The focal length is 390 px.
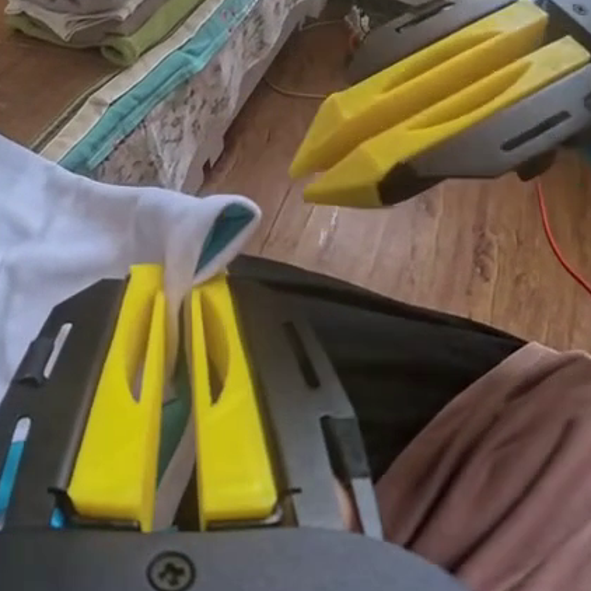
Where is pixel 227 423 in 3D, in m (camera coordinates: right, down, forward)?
(-0.013, 0.025, 0.076)

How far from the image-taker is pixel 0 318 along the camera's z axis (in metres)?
0.296

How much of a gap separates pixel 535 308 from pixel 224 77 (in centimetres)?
108.4

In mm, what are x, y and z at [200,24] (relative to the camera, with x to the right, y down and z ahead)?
(-145, -487, 594)

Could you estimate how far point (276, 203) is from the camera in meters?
1.123

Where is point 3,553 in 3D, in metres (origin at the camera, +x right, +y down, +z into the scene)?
(-0.040, 0.040, 0.041)

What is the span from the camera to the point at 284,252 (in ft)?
3.472

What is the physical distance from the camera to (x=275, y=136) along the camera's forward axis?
1220mm

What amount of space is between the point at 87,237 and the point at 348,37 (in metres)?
1.572

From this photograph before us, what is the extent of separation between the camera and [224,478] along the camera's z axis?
6.7 centimetres

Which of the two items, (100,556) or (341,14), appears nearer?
(100,556)

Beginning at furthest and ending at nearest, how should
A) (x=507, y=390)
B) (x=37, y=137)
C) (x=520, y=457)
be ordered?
(x=37, y=137), (x=507, y=390), (x=520, y=457)

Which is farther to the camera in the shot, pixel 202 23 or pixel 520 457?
pixel 202 23

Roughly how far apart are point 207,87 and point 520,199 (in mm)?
1114

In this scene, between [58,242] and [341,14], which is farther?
[341,14]

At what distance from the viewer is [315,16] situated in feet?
4.714

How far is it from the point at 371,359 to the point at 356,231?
2.991 ft

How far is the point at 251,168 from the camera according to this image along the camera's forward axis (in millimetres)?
1156

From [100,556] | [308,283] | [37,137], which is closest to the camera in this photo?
[100,556]

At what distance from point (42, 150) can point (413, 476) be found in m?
0.540

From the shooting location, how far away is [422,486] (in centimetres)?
20.5

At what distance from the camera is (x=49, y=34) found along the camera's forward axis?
0.499 meters

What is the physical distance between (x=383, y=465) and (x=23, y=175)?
46.3cm
